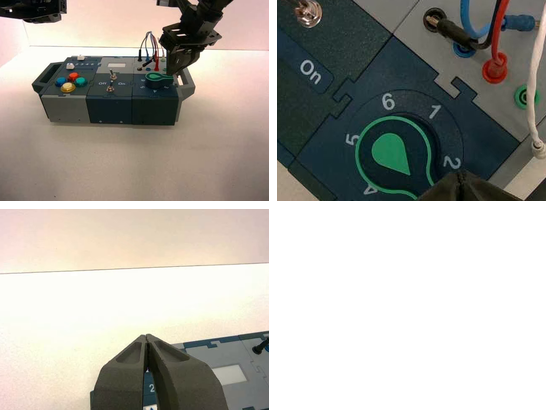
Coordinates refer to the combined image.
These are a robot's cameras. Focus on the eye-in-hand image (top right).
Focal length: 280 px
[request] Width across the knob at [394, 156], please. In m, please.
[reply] about 0.042 meters
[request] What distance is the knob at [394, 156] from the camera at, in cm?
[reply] about 14.9 centimeters
